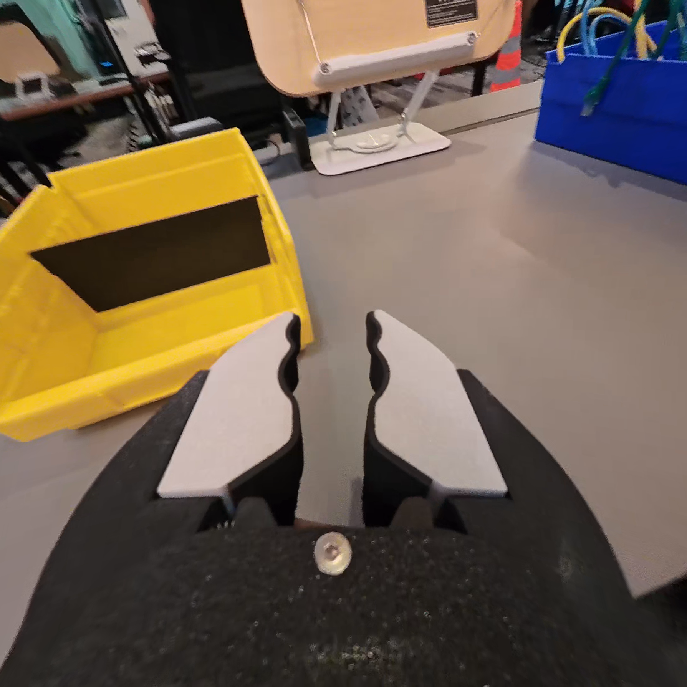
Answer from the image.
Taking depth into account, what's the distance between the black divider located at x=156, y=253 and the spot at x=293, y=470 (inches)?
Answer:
Approx. 11.7 in.
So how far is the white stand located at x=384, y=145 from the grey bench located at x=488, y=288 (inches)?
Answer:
Approx. 15.1 in.
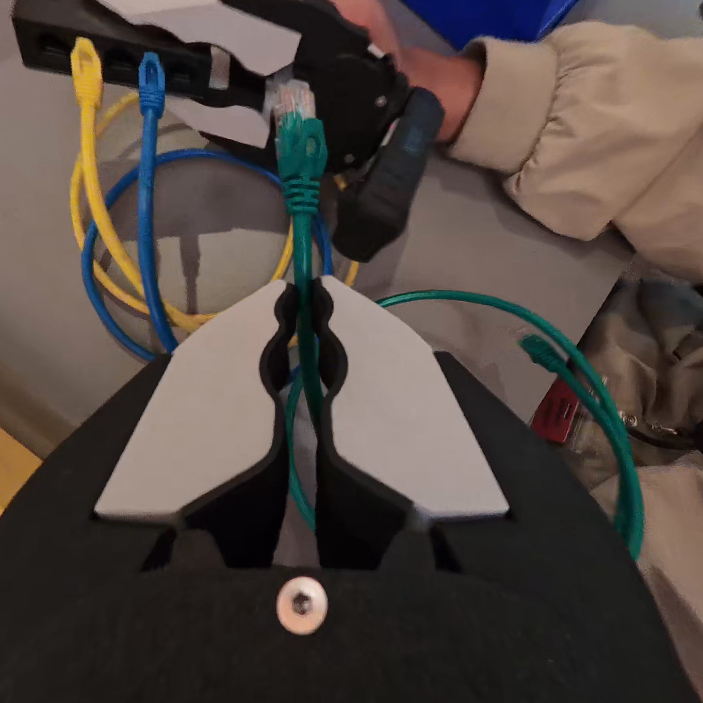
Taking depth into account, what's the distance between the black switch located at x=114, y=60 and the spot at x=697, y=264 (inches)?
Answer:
Approx. 16.6 in.
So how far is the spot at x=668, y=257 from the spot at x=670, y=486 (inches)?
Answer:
Approx. 7.1 in.
